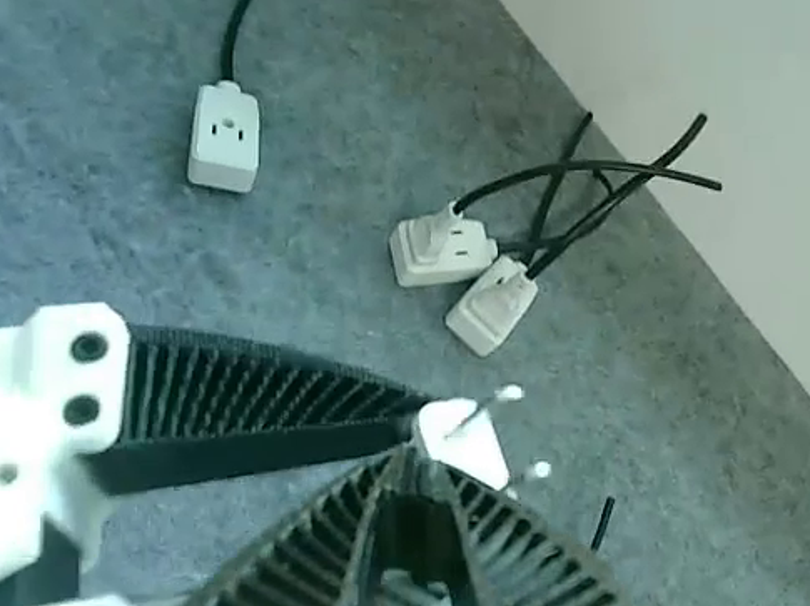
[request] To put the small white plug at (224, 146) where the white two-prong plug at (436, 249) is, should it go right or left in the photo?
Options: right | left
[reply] right
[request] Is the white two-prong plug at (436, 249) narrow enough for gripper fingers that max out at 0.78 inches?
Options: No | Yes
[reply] No
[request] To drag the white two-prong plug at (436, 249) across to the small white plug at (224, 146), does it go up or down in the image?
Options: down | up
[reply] up
